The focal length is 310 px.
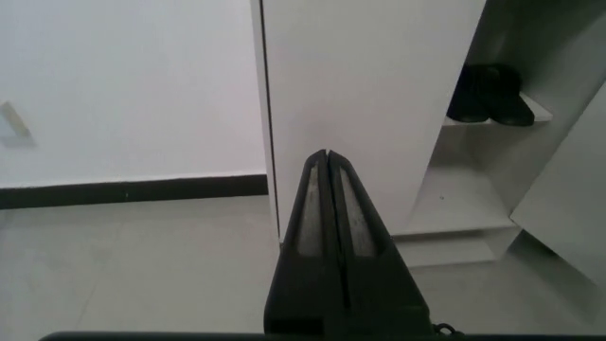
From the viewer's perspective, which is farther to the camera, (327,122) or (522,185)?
(522,185)

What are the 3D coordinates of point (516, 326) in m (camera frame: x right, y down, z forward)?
(0.462, 0.326, 0.660)

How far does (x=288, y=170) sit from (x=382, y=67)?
0.195 metres

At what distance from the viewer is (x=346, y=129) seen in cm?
43.7

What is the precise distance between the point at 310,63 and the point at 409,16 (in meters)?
0.122

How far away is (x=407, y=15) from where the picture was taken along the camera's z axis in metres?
0.345

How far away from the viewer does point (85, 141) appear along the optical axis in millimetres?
743

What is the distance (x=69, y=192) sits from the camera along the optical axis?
0.831 meters

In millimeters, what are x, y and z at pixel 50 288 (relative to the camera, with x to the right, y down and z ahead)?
(-575, 261, 705)

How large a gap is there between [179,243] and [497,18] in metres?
0.883

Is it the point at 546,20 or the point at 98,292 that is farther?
the point at 98,292

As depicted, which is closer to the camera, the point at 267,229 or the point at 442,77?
the point at 442,77

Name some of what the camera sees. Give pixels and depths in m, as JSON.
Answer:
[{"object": "black slippers", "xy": [490, 94], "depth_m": 0.574}, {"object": "closed door", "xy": [369, 94], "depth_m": 0.405}]

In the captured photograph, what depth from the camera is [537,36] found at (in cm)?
57.8

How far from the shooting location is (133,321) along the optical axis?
65.0 centimetres

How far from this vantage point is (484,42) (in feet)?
2.171

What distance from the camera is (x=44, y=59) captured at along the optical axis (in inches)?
24.16

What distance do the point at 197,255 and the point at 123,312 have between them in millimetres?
188
